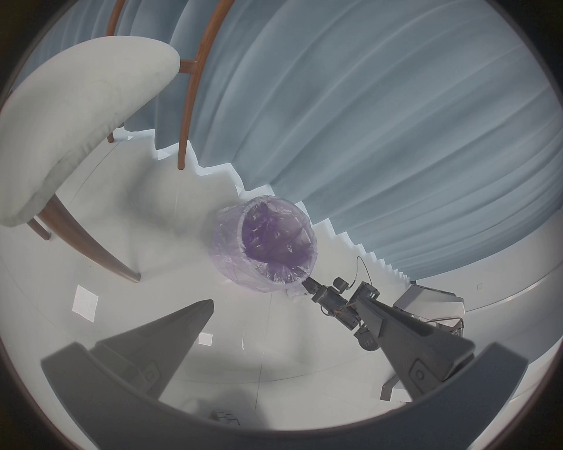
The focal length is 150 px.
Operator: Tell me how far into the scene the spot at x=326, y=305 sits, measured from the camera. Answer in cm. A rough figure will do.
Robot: I'd say 37 centimeters.
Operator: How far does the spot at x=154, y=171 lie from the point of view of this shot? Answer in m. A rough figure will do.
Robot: Looks like 0.44 meters.
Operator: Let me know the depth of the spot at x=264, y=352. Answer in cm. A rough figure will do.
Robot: Roughly 44 centimeters.
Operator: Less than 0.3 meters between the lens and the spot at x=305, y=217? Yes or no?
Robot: no
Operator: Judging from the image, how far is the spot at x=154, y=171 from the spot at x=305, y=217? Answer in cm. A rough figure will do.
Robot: approx 56 centimeters
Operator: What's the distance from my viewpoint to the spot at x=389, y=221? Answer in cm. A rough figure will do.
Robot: Roughly 74 centimeters from the viewpoint.
